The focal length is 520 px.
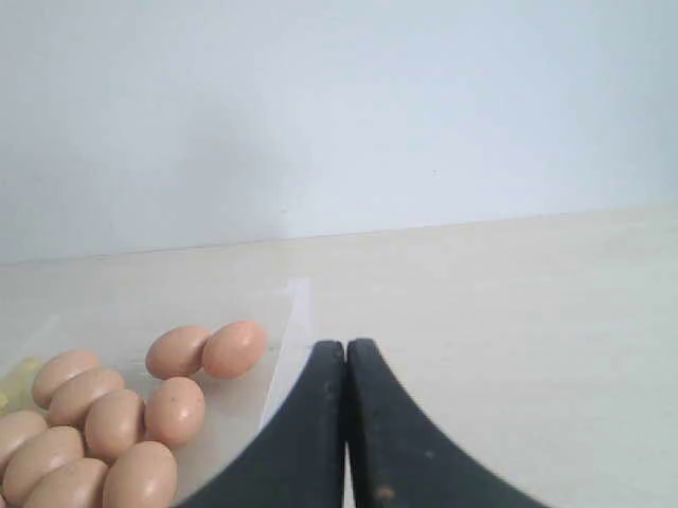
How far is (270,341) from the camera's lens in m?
0.500

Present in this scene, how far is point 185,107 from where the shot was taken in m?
0.639

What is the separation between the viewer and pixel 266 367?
0.462 metres

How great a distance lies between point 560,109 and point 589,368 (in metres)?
0.344

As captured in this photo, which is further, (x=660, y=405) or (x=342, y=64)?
(x=342, y=64)

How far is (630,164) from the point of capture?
2.157 feet

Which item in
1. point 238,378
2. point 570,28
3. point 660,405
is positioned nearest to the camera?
point 660,405

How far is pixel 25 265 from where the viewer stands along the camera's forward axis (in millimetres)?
735

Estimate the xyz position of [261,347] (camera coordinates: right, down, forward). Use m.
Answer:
(-0.064, 0.097, 0.444)

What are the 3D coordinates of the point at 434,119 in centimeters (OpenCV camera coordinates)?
(11.9, -14.0, 63.8)

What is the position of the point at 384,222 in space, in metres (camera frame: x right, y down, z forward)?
(0.063, -0.015, 0.698)

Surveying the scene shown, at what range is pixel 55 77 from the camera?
629 mm

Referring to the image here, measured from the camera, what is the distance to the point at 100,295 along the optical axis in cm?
62.7

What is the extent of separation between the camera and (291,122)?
643 mm

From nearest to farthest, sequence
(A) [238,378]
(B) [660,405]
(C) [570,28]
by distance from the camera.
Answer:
(B) [660,405]
(A) [238,378]
(C) [570,28]

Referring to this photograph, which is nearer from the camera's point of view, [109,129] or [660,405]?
[660,405]

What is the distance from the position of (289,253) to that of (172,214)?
169mm

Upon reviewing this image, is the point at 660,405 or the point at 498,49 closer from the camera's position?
the point at 660,405

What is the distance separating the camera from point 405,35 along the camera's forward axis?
59.9 cm

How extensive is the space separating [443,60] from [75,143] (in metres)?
0.464

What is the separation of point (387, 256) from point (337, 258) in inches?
2.45

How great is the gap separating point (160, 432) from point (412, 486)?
0.344 meters

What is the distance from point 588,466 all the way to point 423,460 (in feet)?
1.053
